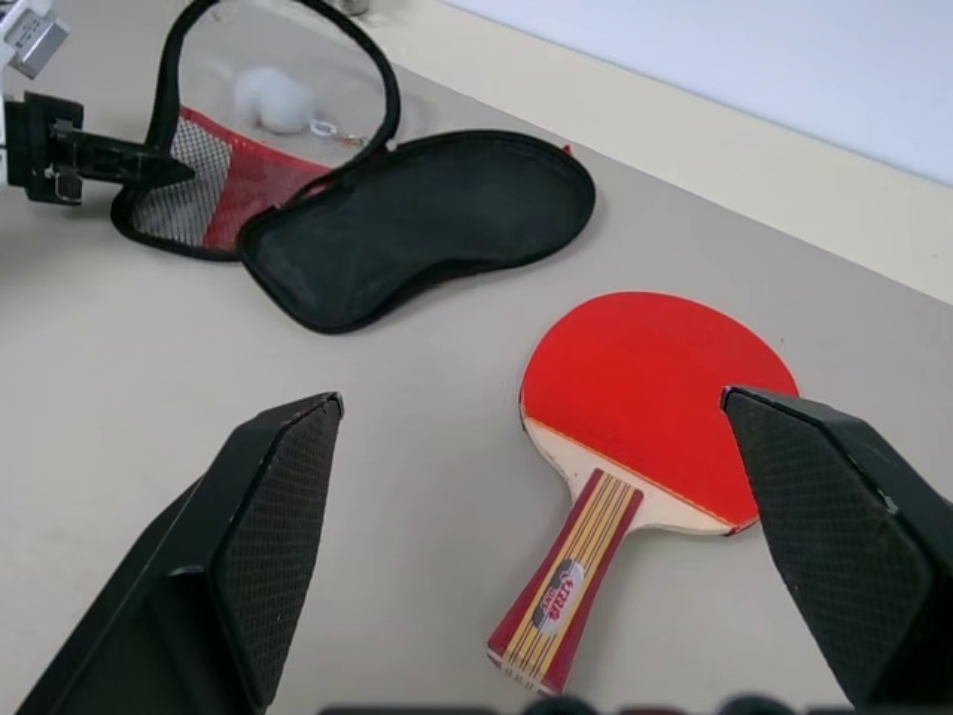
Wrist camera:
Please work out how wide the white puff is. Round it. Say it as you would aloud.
six centimetres
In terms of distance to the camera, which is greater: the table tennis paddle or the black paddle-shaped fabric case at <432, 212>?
the black paddle-shaped fabric case
